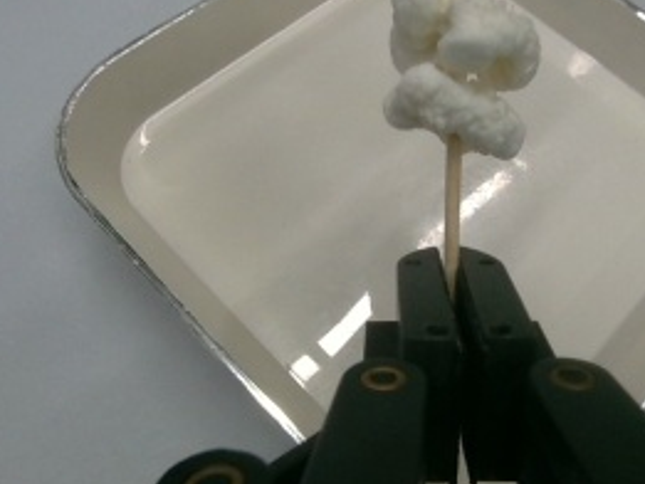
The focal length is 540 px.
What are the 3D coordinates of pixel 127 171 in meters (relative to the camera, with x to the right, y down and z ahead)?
(-0.051, -0.018, 0.150)

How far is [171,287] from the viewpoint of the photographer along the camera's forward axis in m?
0.119

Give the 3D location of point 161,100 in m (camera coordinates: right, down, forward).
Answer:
(-0.044, -0.039, 0.156)

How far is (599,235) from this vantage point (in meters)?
0.138

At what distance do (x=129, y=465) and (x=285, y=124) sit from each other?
0.095 meters

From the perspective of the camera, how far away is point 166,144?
0.153m

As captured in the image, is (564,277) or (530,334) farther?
(564,277)

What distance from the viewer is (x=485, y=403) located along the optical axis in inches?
2.83

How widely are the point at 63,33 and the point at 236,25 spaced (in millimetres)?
55

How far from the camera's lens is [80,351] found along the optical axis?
0.435 feet

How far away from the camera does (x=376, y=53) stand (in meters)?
0.166

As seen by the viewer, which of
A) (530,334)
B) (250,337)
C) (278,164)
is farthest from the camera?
(278,164)

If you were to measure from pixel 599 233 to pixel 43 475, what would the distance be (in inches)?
5.76

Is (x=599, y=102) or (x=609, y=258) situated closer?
(x=609, y=258)

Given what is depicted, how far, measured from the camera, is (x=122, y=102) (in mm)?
148

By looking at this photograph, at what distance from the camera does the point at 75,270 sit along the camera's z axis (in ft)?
0.463

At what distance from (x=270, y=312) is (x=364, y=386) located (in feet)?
0.220
